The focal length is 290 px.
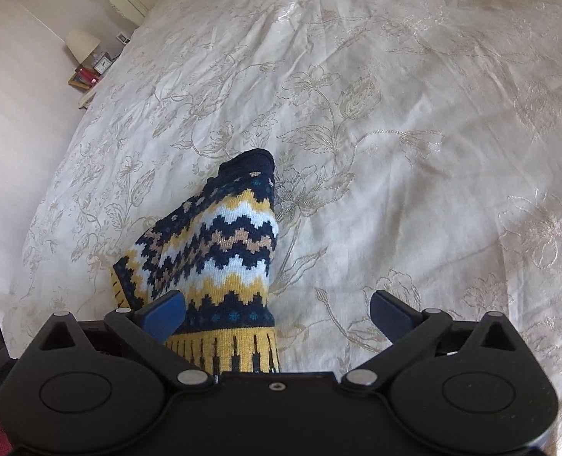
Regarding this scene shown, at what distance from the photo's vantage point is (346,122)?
0.242 metres

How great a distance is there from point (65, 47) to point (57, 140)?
593 millimetres

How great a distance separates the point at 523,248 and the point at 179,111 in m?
0.451

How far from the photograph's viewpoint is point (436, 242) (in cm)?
17.1

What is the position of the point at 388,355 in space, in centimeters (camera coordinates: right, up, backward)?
(2.7, -3.3, -6.4)

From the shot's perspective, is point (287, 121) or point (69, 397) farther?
point (287, 121)

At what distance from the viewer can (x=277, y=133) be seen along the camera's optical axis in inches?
10.90

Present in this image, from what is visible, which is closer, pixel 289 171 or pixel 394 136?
pixel 394 136

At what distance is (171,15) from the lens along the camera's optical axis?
75.7 cm

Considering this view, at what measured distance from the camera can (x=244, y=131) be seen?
0.303m

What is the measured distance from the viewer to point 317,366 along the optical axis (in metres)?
0.176

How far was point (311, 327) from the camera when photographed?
0.187m

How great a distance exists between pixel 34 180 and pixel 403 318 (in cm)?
172.7

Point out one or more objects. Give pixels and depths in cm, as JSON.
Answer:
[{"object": "lamp", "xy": [82, 45], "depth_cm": 115.5}]

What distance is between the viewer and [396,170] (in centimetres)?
20.3

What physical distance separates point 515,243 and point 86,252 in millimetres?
525

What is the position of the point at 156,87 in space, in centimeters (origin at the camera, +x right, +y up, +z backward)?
(-25.4, 28.7, -49.4)

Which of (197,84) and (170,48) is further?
(170,48)
